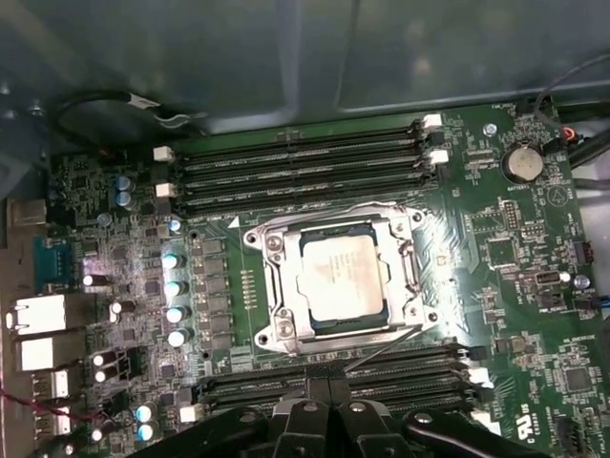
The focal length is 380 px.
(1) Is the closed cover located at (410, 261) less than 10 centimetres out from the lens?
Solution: Nope.
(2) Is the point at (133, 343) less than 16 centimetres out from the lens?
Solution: Nope.
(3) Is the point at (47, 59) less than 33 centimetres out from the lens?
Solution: Yep.
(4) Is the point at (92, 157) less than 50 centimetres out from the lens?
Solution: Yep.
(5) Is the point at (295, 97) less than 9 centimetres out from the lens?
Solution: Nope.
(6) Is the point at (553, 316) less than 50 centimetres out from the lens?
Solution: Yep.
